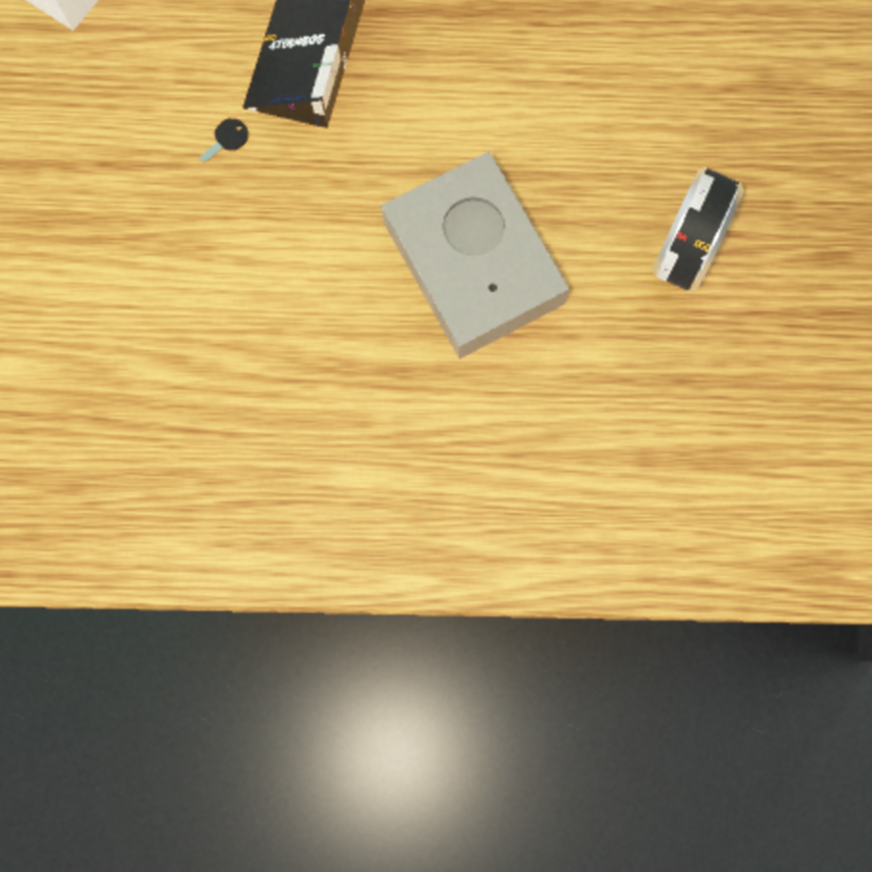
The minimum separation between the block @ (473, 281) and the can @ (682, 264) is 2.4 in.
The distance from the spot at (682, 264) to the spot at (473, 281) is 5.8 in.
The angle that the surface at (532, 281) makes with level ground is 0 deg.
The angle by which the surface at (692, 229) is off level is 24 deg.
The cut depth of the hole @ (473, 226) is 0.3 in.
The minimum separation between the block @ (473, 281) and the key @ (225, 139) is 4.8 in.
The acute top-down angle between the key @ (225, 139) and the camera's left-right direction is 44 deg.
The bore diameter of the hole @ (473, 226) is 1.7 in.
